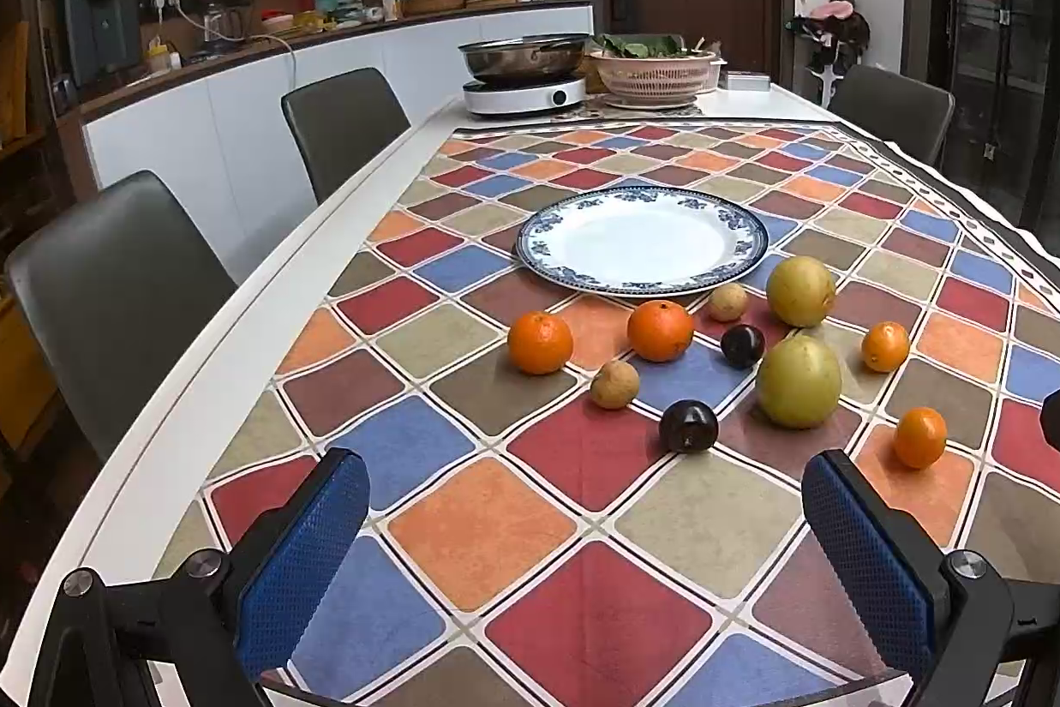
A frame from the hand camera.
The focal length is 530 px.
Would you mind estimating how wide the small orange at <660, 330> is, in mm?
40
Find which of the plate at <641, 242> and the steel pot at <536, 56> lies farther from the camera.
steel pot
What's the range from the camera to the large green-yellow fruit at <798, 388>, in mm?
250
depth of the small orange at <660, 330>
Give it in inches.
12.1
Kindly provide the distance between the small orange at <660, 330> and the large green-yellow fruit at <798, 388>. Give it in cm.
9.1
